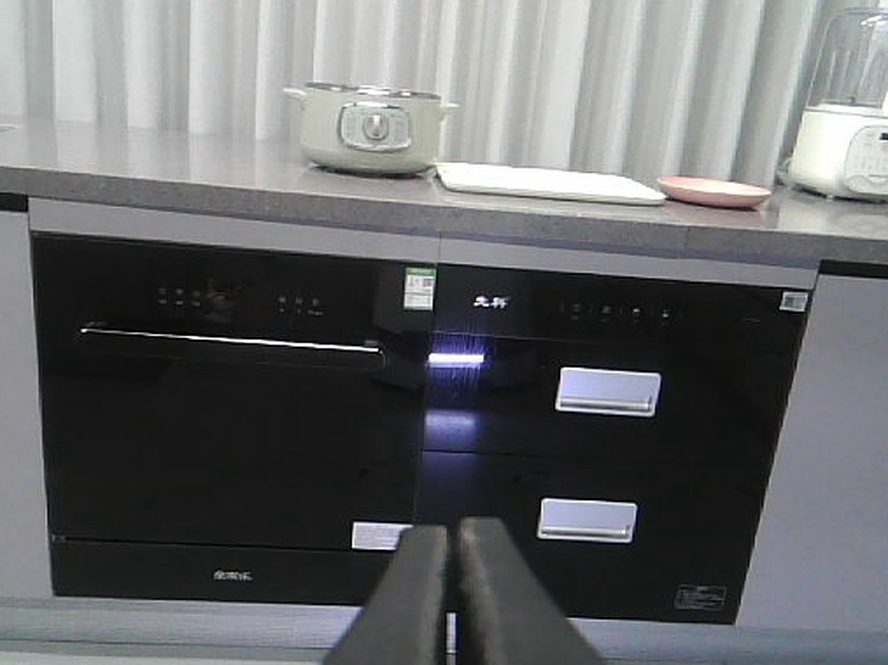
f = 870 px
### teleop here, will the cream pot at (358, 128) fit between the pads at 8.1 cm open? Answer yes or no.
No

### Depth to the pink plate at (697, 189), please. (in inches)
About 58.5 in.

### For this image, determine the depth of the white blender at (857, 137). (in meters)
Close to 1.671 m.

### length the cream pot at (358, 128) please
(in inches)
9.2 in.

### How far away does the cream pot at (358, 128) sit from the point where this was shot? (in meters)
I'd estimate 1.388 m.

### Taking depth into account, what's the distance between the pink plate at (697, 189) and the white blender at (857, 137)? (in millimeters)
Around 423 mm.

